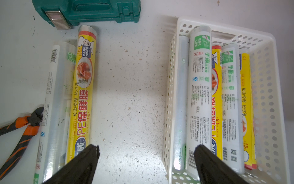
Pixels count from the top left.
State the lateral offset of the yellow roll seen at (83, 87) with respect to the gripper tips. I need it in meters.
Estimate: 0.14 meters left.
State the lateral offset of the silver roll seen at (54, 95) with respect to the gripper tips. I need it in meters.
Estimate: 0.19 meters left.
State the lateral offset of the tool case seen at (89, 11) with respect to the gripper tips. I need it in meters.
Estimate: 0.15 meters left.
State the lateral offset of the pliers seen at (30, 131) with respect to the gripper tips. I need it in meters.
Estimate: 0.25 meters left.
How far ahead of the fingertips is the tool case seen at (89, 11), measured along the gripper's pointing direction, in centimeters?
Still 28 centimeters.
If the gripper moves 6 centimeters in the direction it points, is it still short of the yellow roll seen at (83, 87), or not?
yes
